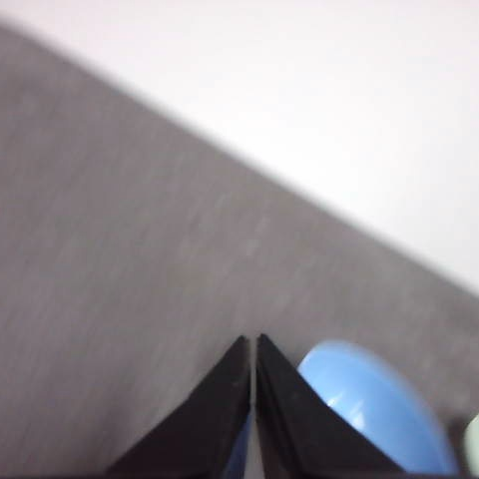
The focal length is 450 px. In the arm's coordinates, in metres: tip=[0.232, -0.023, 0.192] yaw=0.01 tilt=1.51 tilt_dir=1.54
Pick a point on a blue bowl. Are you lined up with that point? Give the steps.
Blue bowl: at (351, 379)
Where the gripper would land if it went straight down: below the image
Gap right in the image ≈ 0.159 m
Gap up in the image ≈ 0.190 m
Image right, in the arm's axes = (cos(yaw), sin(yaw)) = (cos(0.01), sin(0.01)) = (1.000, 0.010)
Image up, in the arm's axes = (-sin(yaw), cos(yaw)) = (-0.010, 1.000)
Move = gap right * image right + gap up * image up = 0.159 * (1.000, 0.010) + 0.190 * (-0.010, 1.000) = (0.157, 0.192) m
New position = tip + move = (0.232, -0.023) + (0.157, 0.192) = (0.389, 0.169) m
Length of the move = sqrt(0.157^2 + 0.192^2) = 0.248 m
Lined up (within 0.02 m)? 0.248 >= 0.02, so no
